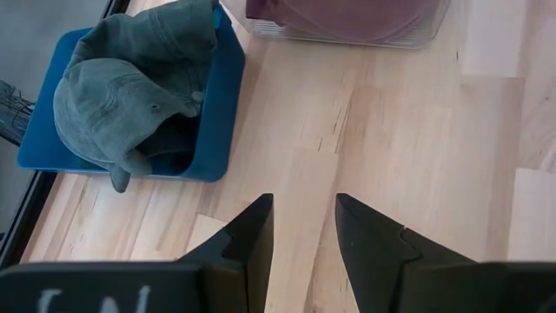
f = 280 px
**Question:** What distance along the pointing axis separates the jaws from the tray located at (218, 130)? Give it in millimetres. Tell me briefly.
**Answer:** Still 183 mm.

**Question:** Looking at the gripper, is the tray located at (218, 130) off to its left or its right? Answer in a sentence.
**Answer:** I'm going with left.

